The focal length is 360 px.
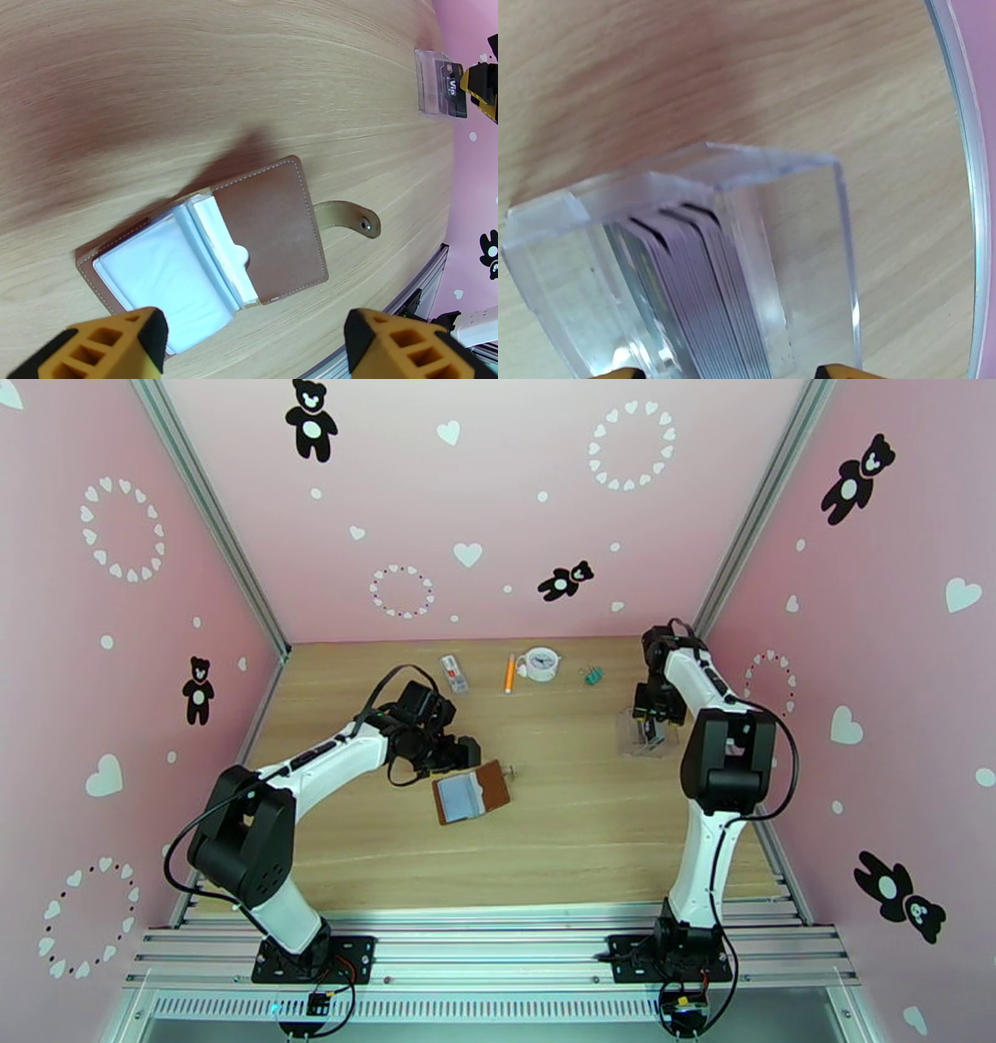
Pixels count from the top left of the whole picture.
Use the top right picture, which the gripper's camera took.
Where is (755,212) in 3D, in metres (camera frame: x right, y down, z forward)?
(0.004, 0.010, 0.158)

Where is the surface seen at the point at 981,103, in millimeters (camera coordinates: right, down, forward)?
(180, -67, 224)

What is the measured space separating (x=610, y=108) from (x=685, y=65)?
0.034 m

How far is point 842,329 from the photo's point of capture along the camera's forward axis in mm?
184

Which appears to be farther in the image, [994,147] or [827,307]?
[994,147]

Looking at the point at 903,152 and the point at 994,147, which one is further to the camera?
the point at 994,147

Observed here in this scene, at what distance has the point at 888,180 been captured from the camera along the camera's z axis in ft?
0.554

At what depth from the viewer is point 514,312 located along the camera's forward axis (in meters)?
0.137

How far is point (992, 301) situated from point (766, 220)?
286 millimetres

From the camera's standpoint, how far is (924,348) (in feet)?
0.689

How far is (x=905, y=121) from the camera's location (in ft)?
0.540

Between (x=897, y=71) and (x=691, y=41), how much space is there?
0.098 metres

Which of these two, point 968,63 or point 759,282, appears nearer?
point 759,282

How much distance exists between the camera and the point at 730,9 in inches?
5.24

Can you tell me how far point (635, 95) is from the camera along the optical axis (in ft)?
0.434

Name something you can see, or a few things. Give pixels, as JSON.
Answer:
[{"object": "clear plastic box", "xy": [804, 218]}]

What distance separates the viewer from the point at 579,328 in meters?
0.147

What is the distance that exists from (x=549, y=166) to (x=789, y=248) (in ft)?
0.367
